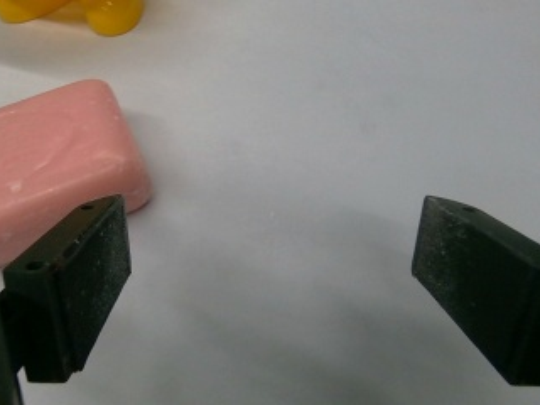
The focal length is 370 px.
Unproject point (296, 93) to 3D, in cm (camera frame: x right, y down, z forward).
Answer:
(1.2, -5.0, 17.1)

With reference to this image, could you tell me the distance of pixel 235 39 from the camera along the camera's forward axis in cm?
19.1

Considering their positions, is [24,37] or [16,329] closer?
[16,329]

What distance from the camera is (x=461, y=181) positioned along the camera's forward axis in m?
0.15

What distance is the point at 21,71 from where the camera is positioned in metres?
0.18

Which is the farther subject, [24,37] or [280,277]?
[24,37]

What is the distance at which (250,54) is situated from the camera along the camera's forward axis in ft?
0.61

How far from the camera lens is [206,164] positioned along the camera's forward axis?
0.15m

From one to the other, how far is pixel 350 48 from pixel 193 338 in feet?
0.51

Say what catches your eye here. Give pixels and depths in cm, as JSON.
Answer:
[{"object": "pink rounded rectangular bar", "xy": [19, 198], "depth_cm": 10.8}]

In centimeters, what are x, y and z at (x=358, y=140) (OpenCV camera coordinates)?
(3.7, -2.6, 15.8)

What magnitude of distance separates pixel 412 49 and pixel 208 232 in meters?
0.14

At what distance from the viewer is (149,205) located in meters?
0.14

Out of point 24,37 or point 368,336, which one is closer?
point 368,336

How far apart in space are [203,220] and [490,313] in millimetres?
93

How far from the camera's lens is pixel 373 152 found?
0.509 ft

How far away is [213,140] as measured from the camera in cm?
15.6

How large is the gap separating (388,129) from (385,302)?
76 millimetres
